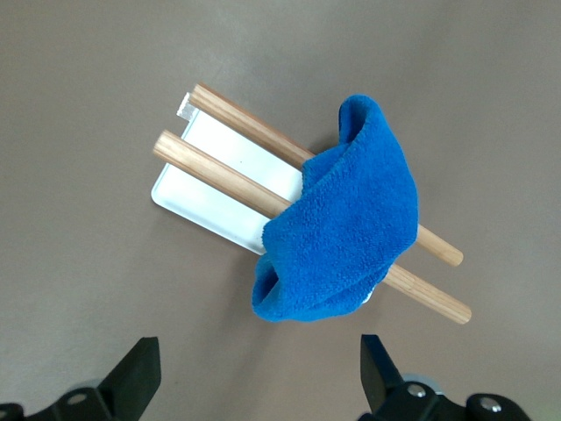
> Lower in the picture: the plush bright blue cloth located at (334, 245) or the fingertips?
In the picture, the fingertips appear lower than the plush bright blue cloth located at (334, 245).
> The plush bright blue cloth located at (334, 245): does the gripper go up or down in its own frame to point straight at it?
You'd move up.
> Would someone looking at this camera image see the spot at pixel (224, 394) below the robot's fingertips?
Yes.
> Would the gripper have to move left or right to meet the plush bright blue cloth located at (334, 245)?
The answer is right.
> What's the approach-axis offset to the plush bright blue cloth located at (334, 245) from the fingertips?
Estimated 0.017 meters.
